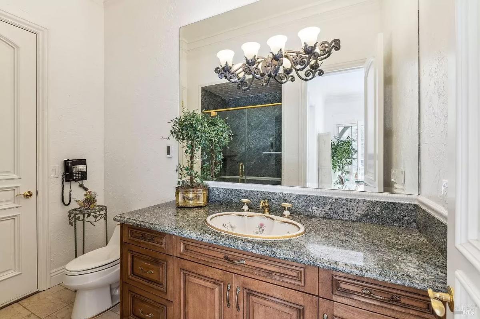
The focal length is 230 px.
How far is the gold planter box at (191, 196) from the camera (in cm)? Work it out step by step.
Opposite edges: (175, 196), (208, 196)
Real span ≈ 23.8 cm
Span in pixels = 208 − 175 = 33 px
Depth = focal length × real span / span in pixels = 230 × 23.8 / 33 = 165.9 cm
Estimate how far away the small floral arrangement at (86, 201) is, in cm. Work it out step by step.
Opposite edges: (75, 201), (97, 201)
Real span ≈ 20.5 cm
Span in pixels = 97 − 75 = 22 px
Depth = focal length × real span / span in pixels = 230 × 20.5 / 22 = 214.3 cm
